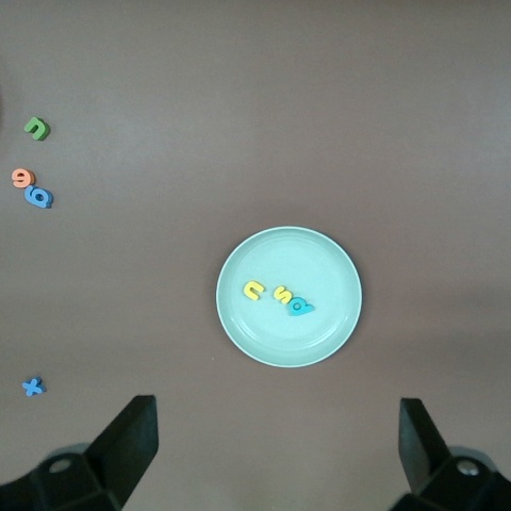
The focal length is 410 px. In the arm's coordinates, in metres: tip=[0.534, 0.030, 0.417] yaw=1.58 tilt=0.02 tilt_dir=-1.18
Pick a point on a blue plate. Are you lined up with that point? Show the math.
Blue plate: at (300, 260)
Spot straight below the gripper: (303, 263)
Gap right in the image ≈ -0.004 m
Gap up in the image ≈ 0.005 m
Image right, in the arm's axes = (cos(yaw), sin(yaw)) = (cos(1.58), sin(1.58)) = (-0.009, 1.000)
Image up, in the arm's axes = (-sin(yaw), cos(yaw)) = (-1.000, -0.009)
Move = gap right · image right + gap up · image up = -0.004 · (-0.009, 1.000) + 0.005 · (-1.000, -0.009) = (-0.005, -0.004) m
Target = tip + move = (0.534, 0.030) + (-0.005, -0.004) = (0.529, 0.026) m
Length of the move = √((-0.005)² + (-0.004)²) = 0.006 m
Lined up (within 0.02 m)? 0.006 < 0.02, so yes
